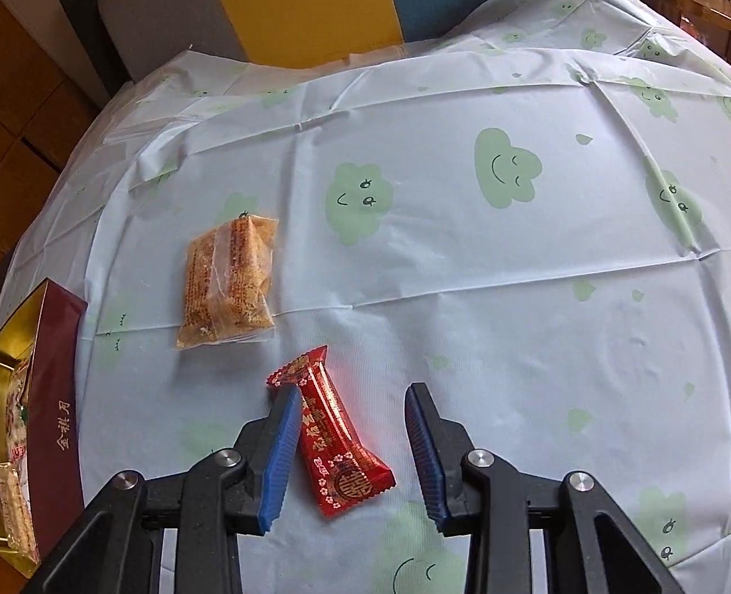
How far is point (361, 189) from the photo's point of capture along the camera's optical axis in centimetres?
22.0

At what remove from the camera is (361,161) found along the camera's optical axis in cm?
23.0

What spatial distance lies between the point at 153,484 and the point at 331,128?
0.261 m

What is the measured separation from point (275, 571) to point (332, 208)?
218 millimetres

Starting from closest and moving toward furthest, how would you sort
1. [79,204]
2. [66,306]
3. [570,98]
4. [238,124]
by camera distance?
[570,98], [66,306], [238,124], [79,204]

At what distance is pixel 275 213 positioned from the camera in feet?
0.753

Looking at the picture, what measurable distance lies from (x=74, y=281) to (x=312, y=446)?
339 mm

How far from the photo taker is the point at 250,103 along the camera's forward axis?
0.312 metres

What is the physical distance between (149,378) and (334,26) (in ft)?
2.598

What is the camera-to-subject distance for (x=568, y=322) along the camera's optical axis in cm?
15.2

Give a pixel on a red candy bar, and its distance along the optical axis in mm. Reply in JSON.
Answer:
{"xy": [333, 430], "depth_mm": 146}

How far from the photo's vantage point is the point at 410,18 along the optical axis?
0.585m

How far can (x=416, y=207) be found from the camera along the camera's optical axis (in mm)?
203

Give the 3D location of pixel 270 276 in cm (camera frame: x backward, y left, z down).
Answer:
(-20.3, 5.7, -1.3)

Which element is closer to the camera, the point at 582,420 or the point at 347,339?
the point at 582,420

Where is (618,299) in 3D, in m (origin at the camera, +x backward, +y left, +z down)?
(-0.148, -0.134, 0.001)

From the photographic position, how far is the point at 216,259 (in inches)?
7.72

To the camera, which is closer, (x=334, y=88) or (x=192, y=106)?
(x=334, y=88)
